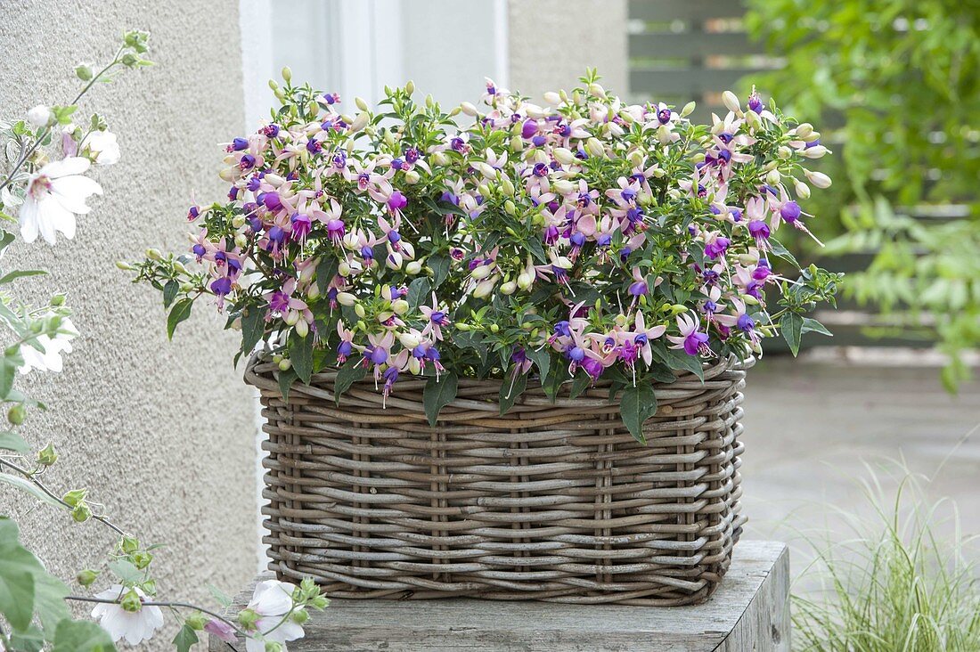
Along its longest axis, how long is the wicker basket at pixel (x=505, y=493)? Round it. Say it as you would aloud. Forty centimetres
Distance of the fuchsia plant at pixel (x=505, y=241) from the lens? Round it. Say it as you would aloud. One hundred thirty-seven centimetres
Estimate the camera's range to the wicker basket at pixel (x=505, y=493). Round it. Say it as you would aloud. One hundred forty-three centimetres
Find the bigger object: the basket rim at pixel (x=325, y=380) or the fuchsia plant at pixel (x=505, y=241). The fuchsia plant
